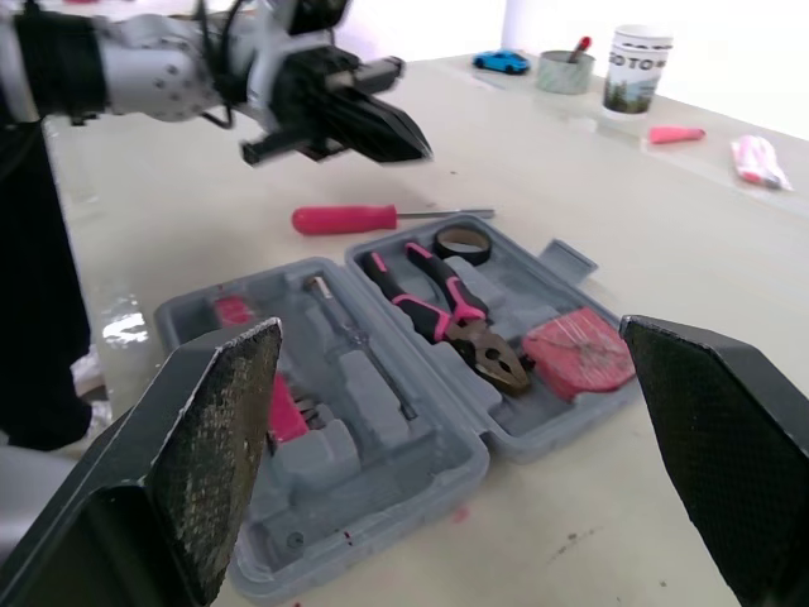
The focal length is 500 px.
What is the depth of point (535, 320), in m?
0.30
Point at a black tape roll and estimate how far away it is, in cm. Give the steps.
Position in the image: (468, 243)
Endpoints: (435, 238), (491, 249)
Size in the image = √((491 - 435)² + (249 - 238)²) = 57 px
Actual size ≈ 4.1 cm
Distance from the camera = focal length · actual size / size in the image = 500 · 4.1 / 57 = 36.0 cm
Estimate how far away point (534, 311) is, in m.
0.31
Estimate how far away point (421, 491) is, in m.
0.22
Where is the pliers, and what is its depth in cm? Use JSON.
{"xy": [484, 350], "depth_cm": 27.8}
